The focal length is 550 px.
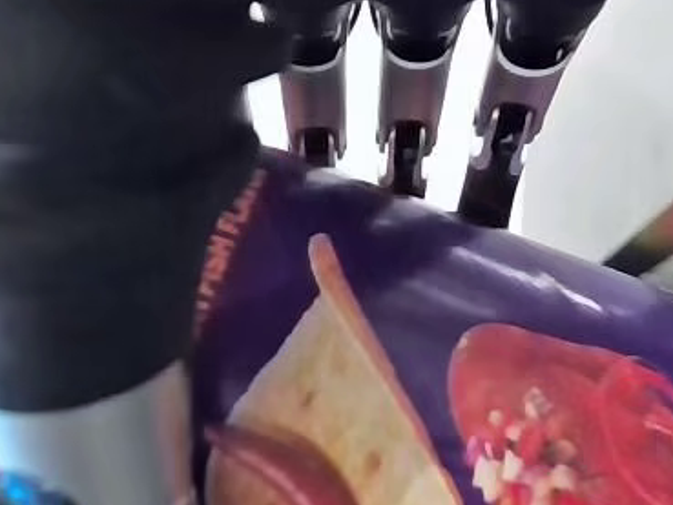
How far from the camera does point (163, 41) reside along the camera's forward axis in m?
0.048

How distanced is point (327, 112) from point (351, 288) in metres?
0.052

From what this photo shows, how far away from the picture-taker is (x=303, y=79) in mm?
119

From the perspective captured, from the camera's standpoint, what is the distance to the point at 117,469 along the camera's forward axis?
0.071m

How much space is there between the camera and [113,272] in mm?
59

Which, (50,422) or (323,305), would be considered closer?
(50,422)

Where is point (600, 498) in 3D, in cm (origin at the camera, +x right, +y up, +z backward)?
(4.4, -4.2, -9.5)

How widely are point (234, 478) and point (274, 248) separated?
1.53 inches

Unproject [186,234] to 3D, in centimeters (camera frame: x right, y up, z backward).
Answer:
(-1.8, 0.2, -6.4)

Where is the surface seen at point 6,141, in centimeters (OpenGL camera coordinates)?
(-2.9, 1.0, -4.7)

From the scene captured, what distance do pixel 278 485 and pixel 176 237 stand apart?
1.97 inches

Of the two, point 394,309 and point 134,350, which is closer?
point 134,350

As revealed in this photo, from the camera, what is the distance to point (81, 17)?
0.043 m

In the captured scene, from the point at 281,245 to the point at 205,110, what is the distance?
0.041 metres

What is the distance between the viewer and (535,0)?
0.078 m

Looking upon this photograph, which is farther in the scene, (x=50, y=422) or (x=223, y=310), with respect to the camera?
(x=223, y=310)

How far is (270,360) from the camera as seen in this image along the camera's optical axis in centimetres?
9.3

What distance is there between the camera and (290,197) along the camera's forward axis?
0.096 metres

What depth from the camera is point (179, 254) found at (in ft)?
0.214

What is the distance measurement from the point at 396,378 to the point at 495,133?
0.188 ft
